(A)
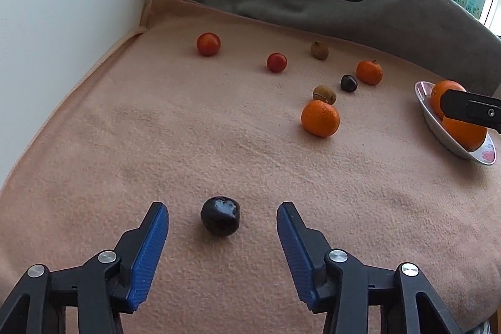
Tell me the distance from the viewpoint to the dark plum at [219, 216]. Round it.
The camera is 14cm from the dark plum at [219, 216].
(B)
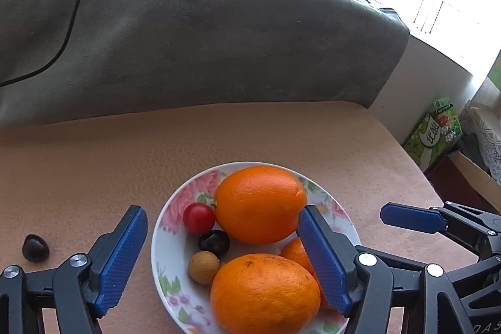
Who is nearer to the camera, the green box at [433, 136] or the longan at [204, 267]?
That's the longan.
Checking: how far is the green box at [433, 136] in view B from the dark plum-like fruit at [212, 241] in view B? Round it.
It comes to 74cm.
